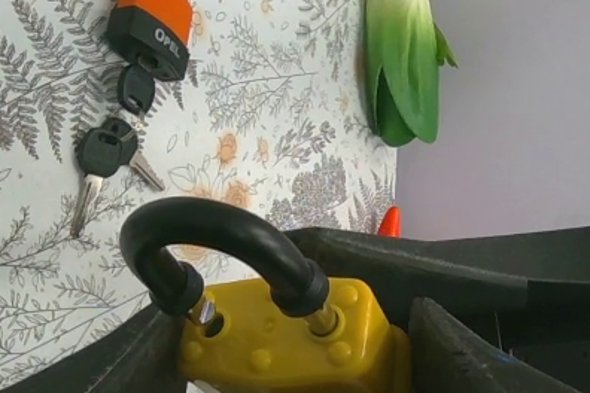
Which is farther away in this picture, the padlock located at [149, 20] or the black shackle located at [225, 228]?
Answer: padlock
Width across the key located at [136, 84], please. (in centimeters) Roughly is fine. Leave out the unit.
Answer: 2
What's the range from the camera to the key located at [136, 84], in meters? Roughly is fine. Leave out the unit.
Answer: 0.28
